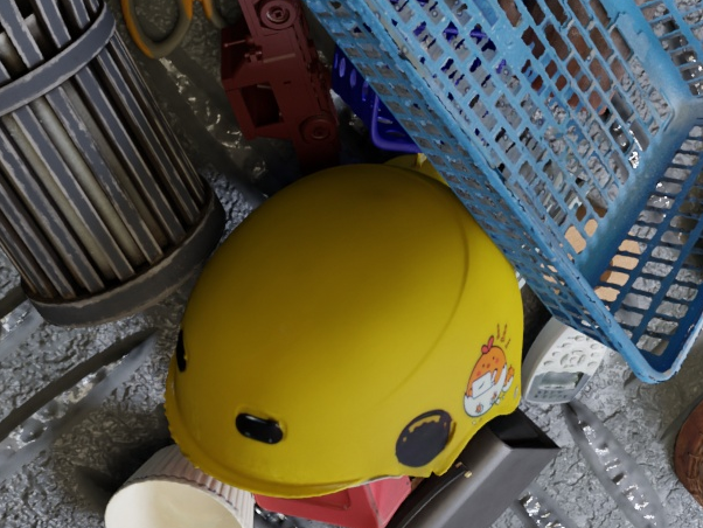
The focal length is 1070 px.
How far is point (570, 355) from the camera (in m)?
0.898
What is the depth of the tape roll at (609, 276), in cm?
90.1
